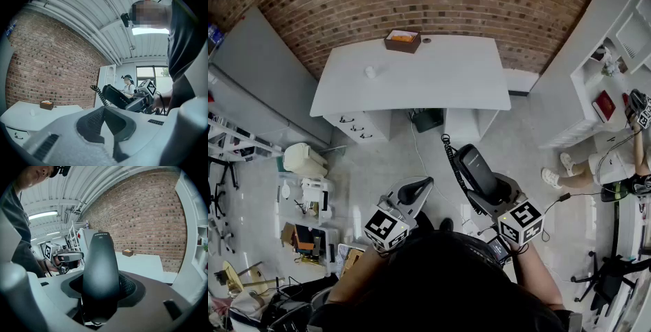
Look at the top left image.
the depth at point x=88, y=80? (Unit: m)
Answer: 1.330 m
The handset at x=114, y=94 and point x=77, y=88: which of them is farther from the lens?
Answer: point x=77, y=88
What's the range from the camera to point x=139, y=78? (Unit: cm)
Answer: 217.5 cm
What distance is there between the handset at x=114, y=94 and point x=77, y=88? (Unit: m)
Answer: 1.111 m
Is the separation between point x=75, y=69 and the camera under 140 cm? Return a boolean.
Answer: true
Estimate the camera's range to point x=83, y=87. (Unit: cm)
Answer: 120.8 cm
